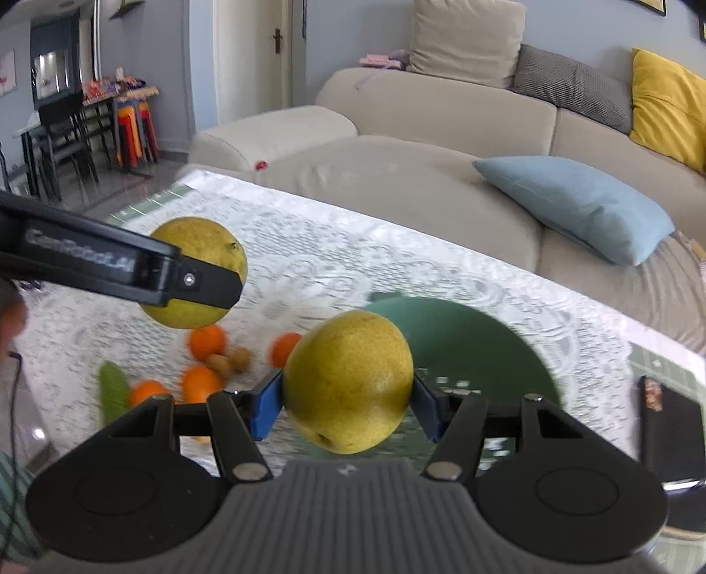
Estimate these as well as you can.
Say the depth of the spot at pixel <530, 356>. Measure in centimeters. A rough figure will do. 24
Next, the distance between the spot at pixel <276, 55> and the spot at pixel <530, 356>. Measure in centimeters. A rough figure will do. 320
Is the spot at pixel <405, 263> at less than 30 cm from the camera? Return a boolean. false
